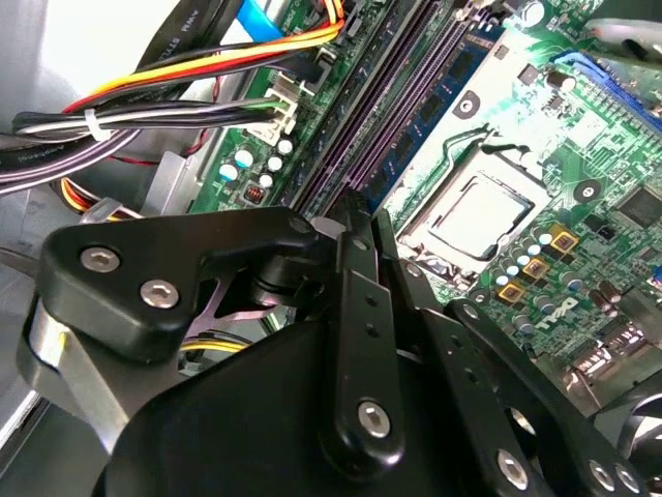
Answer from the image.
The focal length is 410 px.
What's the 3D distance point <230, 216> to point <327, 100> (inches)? 3.4 inches.
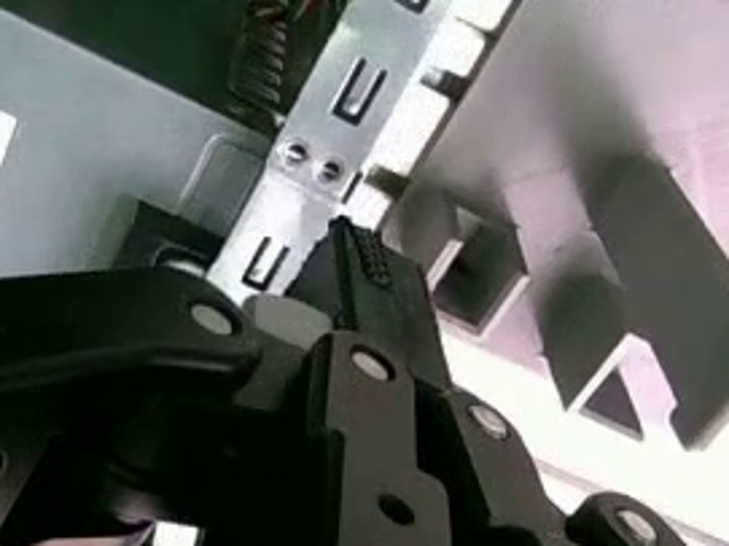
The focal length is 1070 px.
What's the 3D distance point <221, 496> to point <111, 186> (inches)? 4.4 inches.
